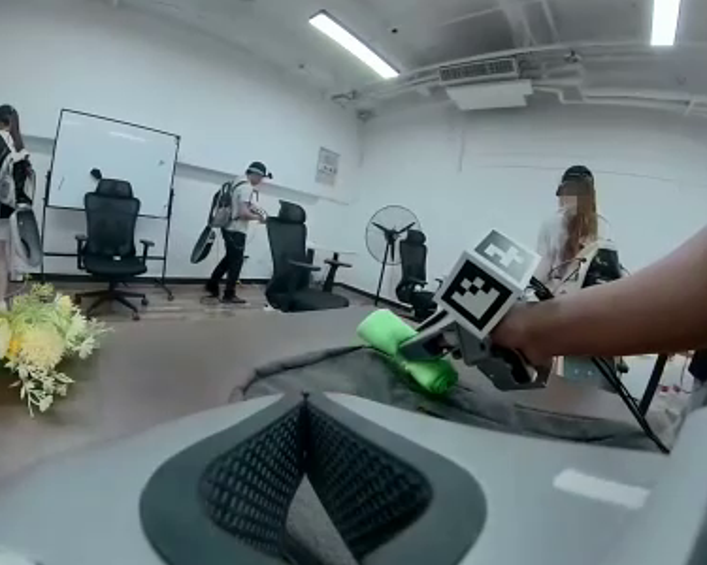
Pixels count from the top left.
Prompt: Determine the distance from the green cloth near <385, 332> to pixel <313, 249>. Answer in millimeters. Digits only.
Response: 3211

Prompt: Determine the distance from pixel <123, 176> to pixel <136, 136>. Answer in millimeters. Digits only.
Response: 406

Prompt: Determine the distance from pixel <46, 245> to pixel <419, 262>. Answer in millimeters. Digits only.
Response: 3838

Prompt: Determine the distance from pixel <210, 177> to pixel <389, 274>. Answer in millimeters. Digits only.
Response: 2734

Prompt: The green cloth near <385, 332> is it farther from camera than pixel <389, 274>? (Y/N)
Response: N.

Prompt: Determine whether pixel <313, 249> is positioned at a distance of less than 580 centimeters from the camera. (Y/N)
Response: Y.

